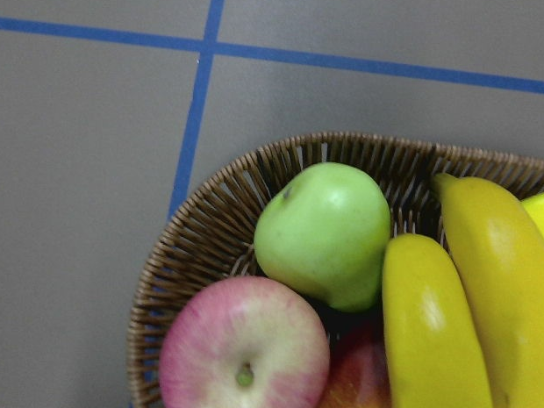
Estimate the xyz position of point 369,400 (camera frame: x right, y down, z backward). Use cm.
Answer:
(4.4, 8.8, -18.2)

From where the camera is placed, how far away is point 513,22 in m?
0.295

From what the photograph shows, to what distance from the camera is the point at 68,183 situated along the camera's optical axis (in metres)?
0.270

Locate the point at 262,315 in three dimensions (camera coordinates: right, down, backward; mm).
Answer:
(-4, 50, -183)

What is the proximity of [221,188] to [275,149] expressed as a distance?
39 millimetres

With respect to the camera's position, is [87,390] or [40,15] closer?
[87,390]

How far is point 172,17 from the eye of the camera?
0.963 feet

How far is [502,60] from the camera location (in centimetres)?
28.9

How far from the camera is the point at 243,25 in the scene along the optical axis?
0.961ft

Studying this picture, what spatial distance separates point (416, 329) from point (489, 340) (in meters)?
0.027

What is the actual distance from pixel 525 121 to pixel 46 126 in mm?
331

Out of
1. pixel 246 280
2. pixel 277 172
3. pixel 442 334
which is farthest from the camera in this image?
pixel 277 172

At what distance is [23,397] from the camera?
0.246 metres

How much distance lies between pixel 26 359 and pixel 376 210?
230 mm

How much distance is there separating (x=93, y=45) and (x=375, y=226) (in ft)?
0.775

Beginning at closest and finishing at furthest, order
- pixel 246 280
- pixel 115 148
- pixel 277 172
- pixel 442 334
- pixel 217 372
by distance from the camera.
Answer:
pixel 442 334
pixel 217 372
pixel 246 280
pixel 277 172
pixel 115 148

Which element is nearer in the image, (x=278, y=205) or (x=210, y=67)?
(x=278, y=205)

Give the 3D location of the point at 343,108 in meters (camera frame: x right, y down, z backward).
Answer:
(0.050, -0.067, -0.282)

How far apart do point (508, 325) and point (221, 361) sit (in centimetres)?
11.6

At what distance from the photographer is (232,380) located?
0.176m

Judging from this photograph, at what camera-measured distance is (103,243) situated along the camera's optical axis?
26.4 cm

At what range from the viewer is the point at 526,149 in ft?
0.912

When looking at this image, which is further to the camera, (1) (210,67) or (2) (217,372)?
(1) (210,67)
